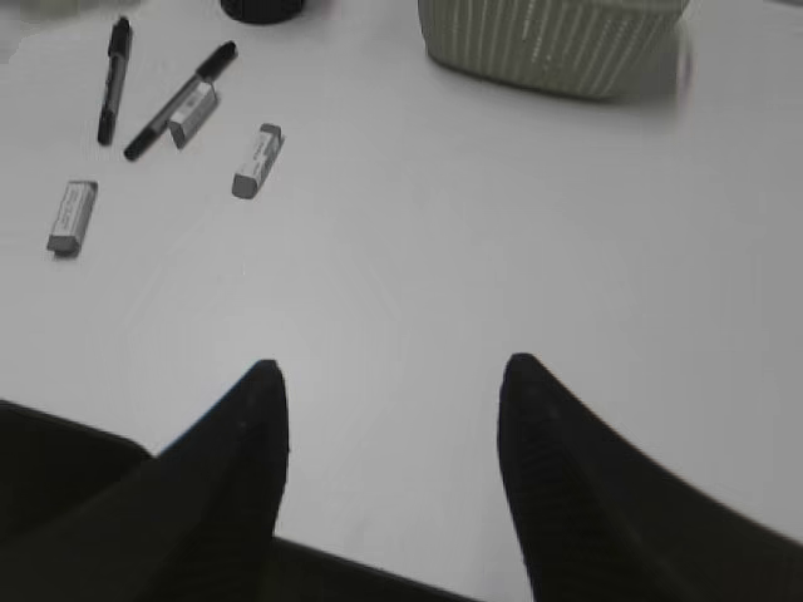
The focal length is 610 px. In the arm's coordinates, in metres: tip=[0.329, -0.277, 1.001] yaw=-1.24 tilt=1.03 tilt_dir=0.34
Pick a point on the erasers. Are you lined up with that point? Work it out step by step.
Erasers: at (257, 162)
Where the gripper would land, going straight down: (398, 582)
Gap right in the picture ≈ -0.091 m
Gap up in the picture ≈ 0.253 m
Picture right, in the arm's axes = (cos(yaw), sin(yaw)) = (cos(-1.24), sin(-1.24)) = (0.325, -0.946)
Picture up, in the arm's axes = (-sin(yaw), cos(yaw)) = (0.946, 0.325)
Move = gap right · picture right + gap up · picture up = -0.091 · (0.325, -0.946) + 0.253 · (0.946, 0.325) = (0.210, 0.168) m
Goal = tip + move = (0.329, -0.277) + (0.210, 0.168) = (0.539, -0.109) m
Length of the move = √(0.210² + 0.168²) = 0.269 m
Lined up (within 0.02 m)? 0.269 ≥ 0.02, so no
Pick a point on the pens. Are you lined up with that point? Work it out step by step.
Pens: at (112, 78)
Where the gripper would land, going straight down: (398, 582)
Gap right in the picture ≈ -0.205 m
Gap up in the picture ≈ 0.336 m
Picture right, in the arm's axes = (cos(yaw), sin(yaw)) = (cos(-1.24), sin(-1.24)) = (0.325, -0.946)
Picture up, in the arm's axes = (-sin(yaw), cos(yaw)) = (0.946, 0.325)
Move = gap right · picture right + gap up · picture up = -0.205 · (0.325, -0.946) + 0.336 · (0.946, 0.325) = (0.251, 0.303) m
Goal = tip + move = (0.329, -0.277) + (0.251, 0.303) = (0.580, 0.026) m
Length of the move = √(0.251² + 0.303²) = 0.393 m
Lined up (within 0.02 m)? 0.393 ≥ 0.02, so no
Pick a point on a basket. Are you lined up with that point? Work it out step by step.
Basket: at (553, 43)
Where the gripper would land, going straight down: (398, 582)
Gap right in the picture ≈ 0.115 m
Gap up in the picture ≈ 0.336 m
Picture right, in the arm's axes = (cos(yaw), sin(yaw)) = (cos(-1.24), sin(-1.24)) = (0.325, -0.946)
Picture up, in the arm's axes = (-sin(yaw), cos(yaw)) = (0.946, 0.325)
Move = gap right · picture right + gap up · picture up = 0.115 · (0.325, -0.946) + 0.336 · (0.946, 0.325) = (0.355, 0.000) m
Goal = tip + move = (0.329, -0.277) + (0.355, 0.000) = (0.684, -0.277) m
Length of the move = √(0.355² + 0.000²) = 0.355 m
Lined up (within 0.02 m)? 0.355 ≥ 0.02, so no
